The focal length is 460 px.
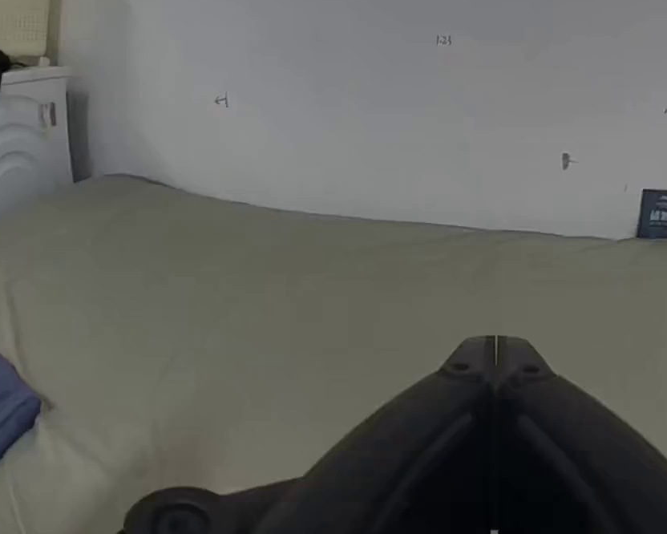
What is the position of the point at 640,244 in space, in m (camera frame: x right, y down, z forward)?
(0.721, -0.024, 0.921)

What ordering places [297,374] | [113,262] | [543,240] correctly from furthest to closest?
[543,240] → [113,262] → [297,374]

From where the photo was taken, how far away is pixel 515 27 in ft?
3.011

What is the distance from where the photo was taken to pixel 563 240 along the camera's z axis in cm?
98.7

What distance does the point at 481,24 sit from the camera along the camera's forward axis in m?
0.945

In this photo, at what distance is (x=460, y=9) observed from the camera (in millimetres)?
947

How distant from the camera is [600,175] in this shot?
992 mm

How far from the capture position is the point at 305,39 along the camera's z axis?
3.666 feet

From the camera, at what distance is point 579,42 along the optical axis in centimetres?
87.6

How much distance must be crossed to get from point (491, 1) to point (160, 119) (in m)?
1.061

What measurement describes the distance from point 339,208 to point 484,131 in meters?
0.452

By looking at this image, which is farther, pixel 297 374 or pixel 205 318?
pixel 205 318

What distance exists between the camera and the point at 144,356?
64.4cm

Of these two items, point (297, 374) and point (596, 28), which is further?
point (596, 28)

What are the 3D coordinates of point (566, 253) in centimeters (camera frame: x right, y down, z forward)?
(49.9, -1.4, 90.4)

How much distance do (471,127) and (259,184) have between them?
0.634 metres

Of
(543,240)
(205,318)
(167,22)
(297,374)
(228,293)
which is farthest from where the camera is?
(167,22)

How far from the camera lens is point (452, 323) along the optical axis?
0.712m

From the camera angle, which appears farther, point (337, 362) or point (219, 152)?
point (219, 152)

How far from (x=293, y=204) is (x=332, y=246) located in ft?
1.188

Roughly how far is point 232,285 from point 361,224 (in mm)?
405

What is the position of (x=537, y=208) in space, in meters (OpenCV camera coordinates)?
(0.521, -0.142, 1.085)

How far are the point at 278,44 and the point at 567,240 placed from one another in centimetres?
91.3
